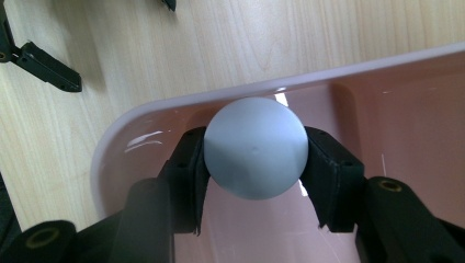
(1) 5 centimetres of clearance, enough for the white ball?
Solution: yes
